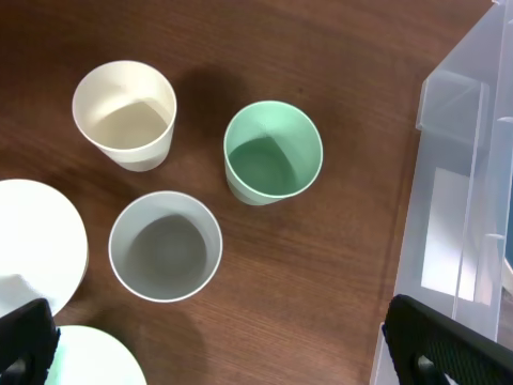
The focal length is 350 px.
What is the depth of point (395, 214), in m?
0.351
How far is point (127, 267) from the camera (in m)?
0.274
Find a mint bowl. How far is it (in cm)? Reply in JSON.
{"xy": [90, 362], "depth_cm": 29.4}
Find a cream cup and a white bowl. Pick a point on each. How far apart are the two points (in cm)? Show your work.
Cream cup: pixel (126, 113), depth ≈ 32.4 cm
White bowl: pixel (3, 255), depth ≈ 30.9 cm
Offset in the image plane ≈ 16.8 cm
Depth offset = 32.4 - 30.9 = 1.5 cm
Distance = sqrt(offset in the image plane^2 + depth offset^2) = sqrt(16.8^2 + 1.5^2) = 16.9 cm
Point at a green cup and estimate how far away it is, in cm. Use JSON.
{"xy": [271, 152], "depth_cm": 34.1}
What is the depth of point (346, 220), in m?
0.346
